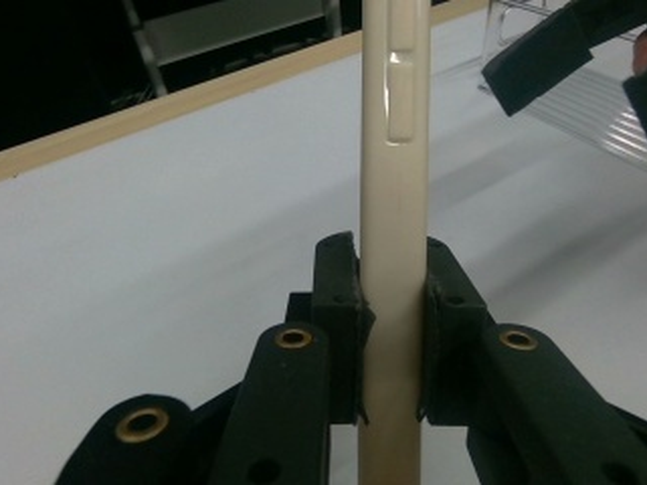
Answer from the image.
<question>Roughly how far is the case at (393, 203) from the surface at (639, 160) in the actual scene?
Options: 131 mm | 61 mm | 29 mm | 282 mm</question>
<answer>282 mm</answer>
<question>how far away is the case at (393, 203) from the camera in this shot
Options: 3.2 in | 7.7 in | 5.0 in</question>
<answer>3.2 in</answer>
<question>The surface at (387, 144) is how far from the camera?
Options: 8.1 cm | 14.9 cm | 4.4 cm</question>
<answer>8.1 cm</answer>
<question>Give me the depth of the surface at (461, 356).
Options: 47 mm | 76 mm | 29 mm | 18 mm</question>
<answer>76 mm</answer>
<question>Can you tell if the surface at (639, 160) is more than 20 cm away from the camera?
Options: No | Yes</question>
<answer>Yes</answer>
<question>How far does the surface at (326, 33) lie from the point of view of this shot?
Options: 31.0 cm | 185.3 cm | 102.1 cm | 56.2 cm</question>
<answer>185.3 cm</answer>
